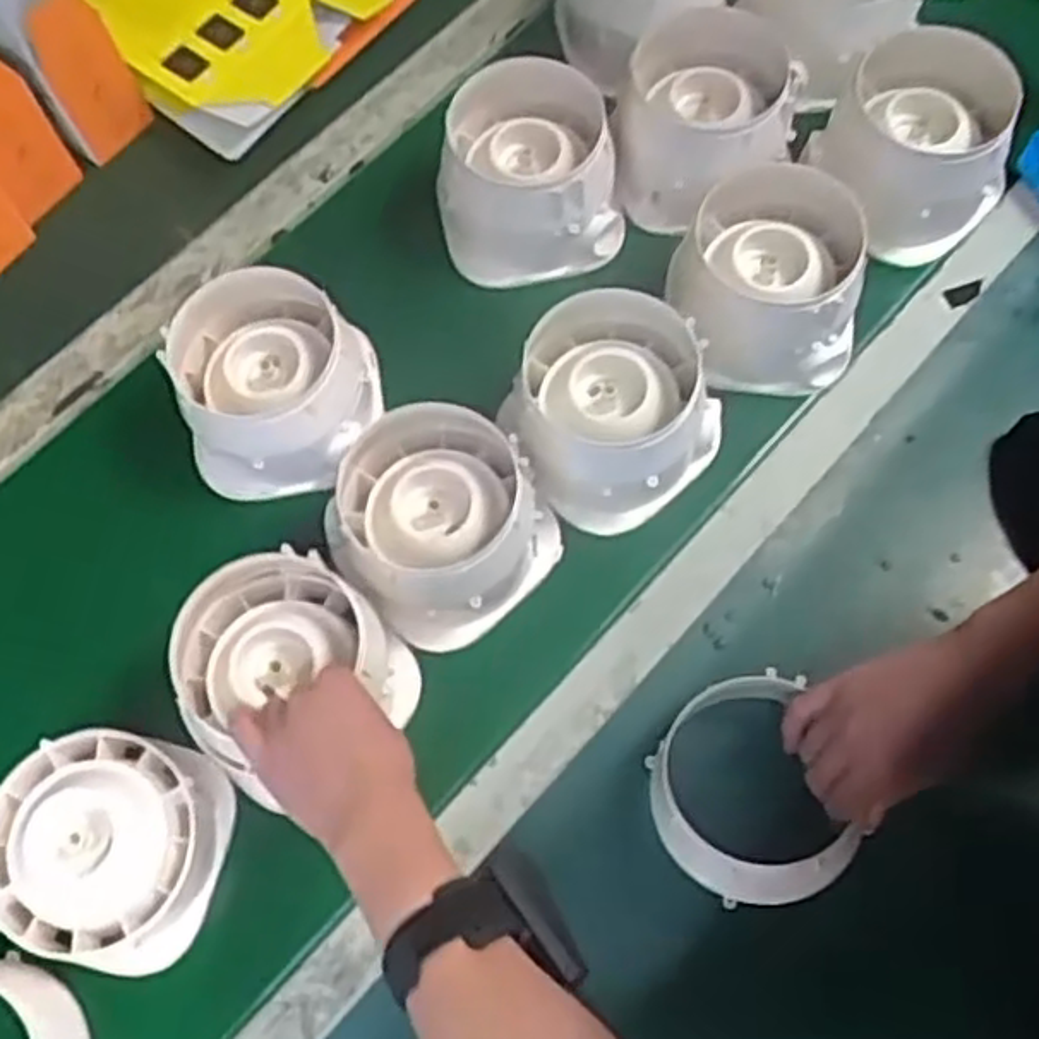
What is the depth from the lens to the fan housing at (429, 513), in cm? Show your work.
Edges: (361, 434), (517, 606)
Physical size across the view ≈ 15.2 cm
Apparent size = √((517 − 361)² + (606 − 434)²) = 232 px
Focal length ≈ 1080 px
Distance from the camera = focal length × physical size / apparent size = 1080 × 15.2 / 232 = 70.8 cm
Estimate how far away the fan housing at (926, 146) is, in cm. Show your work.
Edges: (999, 49), (869, 254)
Physical size across the view ≈ 17.7 cm
Apparent size = √((999 − 869)² + (254 − 49)²) = 243 px
Distance from the camera = focal length × physical size / apparent size = 1080 × 17.7 / 243 = 78.7 cm
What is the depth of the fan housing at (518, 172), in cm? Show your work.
Edges: (527, 56), (527, 285)
Physical size across the view ≈ 17.1 cm
Apparent size = 285 − 56 = 229 px
Distance from the camera = focal length × physical size / apparent size = 1080 × 17.1 / 229 = 80.6 cm
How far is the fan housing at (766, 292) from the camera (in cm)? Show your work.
Edges: (769, 163), (767, 395)
Physical size across the view ≈ 16.3 cm
Apparent size = √((769 − 767)² + (395 − 163)²) = 232 px
Distance from the camera = focal length × physical size / apparent size = 1080 × 16.3 / 232 = 75.9 cm
